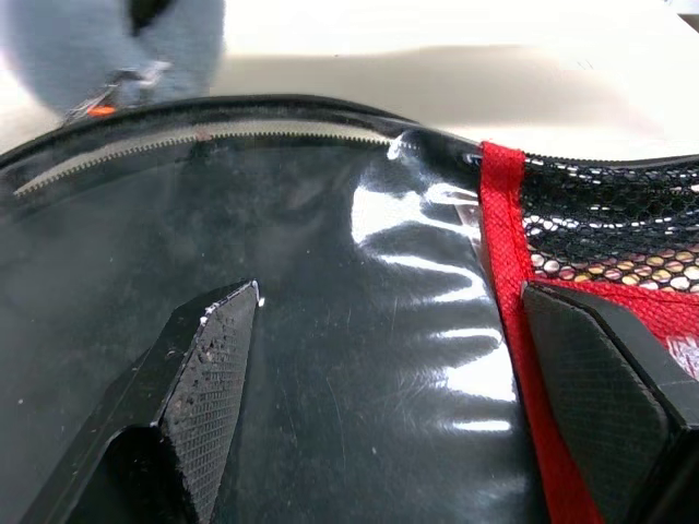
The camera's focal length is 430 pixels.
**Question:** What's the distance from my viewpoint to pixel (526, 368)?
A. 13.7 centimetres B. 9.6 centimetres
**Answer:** B

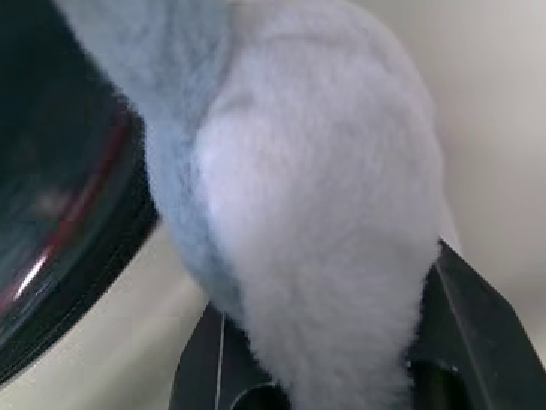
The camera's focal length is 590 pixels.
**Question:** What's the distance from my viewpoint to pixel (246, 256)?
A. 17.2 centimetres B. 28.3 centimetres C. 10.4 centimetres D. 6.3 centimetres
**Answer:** D

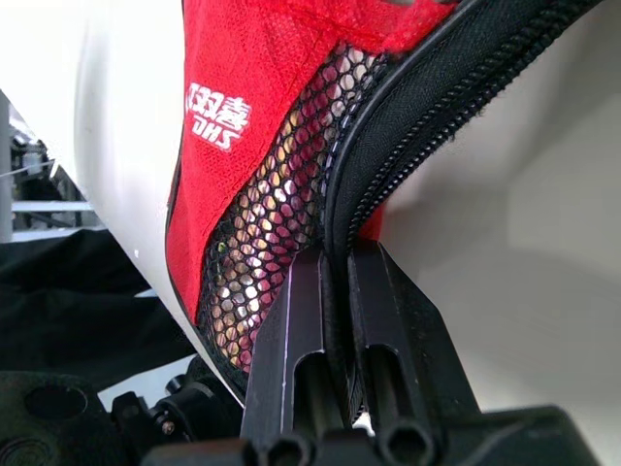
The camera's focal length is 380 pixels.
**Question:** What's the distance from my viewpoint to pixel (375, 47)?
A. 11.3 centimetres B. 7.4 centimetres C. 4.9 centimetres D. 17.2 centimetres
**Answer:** B

